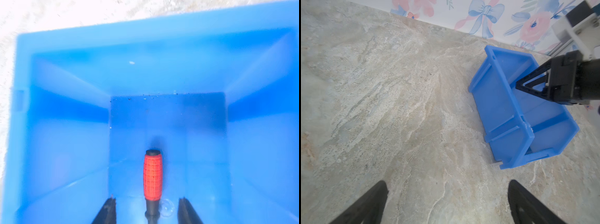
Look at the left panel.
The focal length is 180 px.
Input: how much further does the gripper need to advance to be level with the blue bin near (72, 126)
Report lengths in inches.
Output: 2.1 in
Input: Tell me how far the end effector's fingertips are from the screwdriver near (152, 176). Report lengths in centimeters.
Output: 6.8 cm
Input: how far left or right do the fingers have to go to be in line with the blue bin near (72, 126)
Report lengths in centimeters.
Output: 5.7 cm to the left
